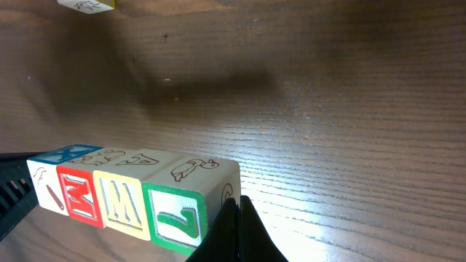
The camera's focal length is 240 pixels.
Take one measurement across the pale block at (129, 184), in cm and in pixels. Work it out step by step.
Actual span ≈ 4.0 cm
Endpoints: (112, 228), (144, 149)
Span in pixels = √((144 − 112)² + (228 − 149)²) = 85 px
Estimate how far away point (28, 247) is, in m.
0.304
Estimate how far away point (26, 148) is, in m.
0.272
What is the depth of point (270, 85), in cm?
17.4
